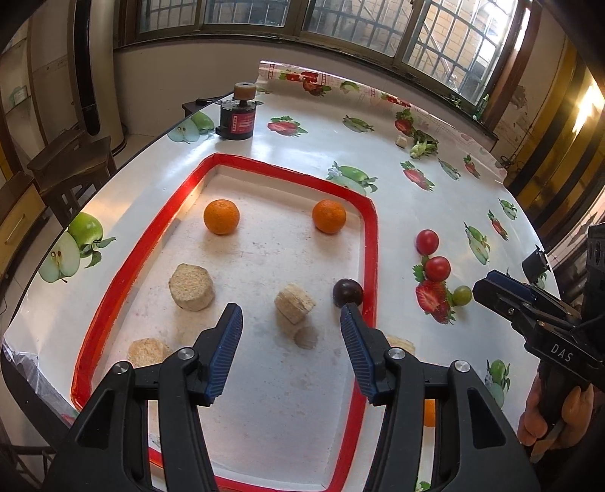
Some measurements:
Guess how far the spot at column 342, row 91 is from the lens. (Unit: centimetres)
50.1cm.
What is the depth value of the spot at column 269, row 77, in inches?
17.2in.
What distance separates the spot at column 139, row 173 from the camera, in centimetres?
23.9cm.
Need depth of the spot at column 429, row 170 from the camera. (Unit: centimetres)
42.9cm.
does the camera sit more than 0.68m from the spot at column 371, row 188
No.
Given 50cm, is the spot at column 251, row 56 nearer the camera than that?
No.
